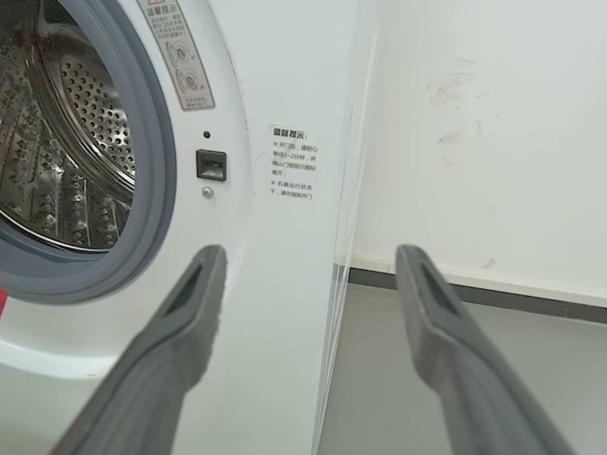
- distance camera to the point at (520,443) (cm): 6.2
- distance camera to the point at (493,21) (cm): 74.0
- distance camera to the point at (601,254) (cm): 88.7
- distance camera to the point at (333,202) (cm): 29.8
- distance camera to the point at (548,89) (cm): 77.3
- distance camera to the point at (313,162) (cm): 28.7
